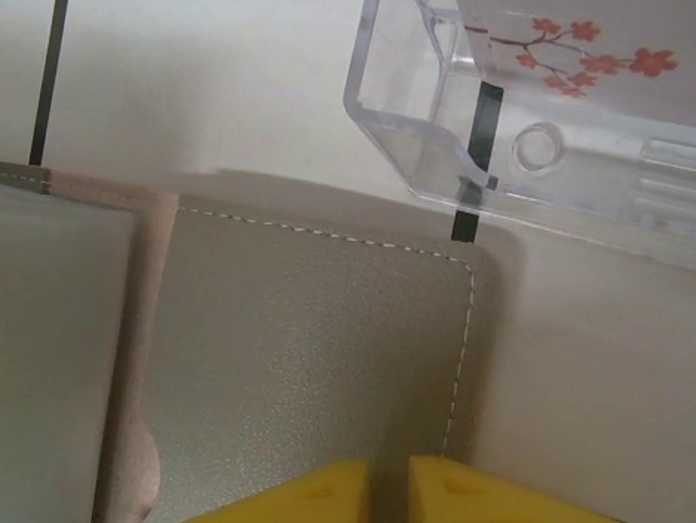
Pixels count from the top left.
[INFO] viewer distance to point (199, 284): 111mm.
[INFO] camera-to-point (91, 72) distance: 129mm.
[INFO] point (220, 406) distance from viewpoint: 108mm.
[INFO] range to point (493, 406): 92mm.
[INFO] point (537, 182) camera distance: 90mm.
